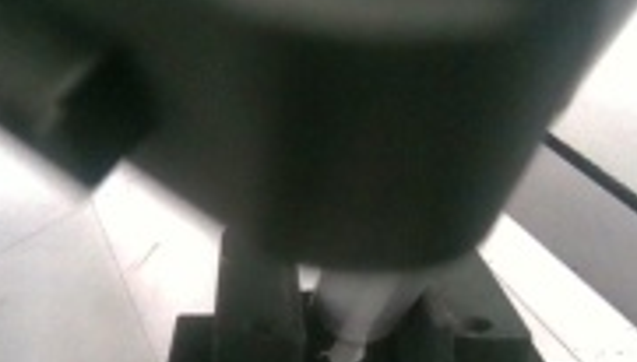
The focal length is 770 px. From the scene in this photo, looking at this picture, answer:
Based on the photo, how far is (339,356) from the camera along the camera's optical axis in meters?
0.11

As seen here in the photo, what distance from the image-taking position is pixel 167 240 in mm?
249

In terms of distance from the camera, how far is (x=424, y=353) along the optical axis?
0.321 ft

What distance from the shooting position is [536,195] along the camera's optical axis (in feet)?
0.73

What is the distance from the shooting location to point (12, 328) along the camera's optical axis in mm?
239

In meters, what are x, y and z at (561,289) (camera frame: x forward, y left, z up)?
(0.197, -0.061, -0.028)

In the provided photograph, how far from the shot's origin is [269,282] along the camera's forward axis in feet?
0.35

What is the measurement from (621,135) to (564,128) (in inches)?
0.60

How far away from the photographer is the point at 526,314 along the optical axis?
19.5 centimetres

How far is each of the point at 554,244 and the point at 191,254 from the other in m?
0.11

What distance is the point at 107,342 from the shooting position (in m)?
0.23

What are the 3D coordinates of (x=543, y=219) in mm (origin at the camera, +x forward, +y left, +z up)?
(215, -62, -11)

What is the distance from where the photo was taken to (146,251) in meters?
0.25

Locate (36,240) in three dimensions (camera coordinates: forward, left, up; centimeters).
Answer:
(26.6, 10.1, -2.1)
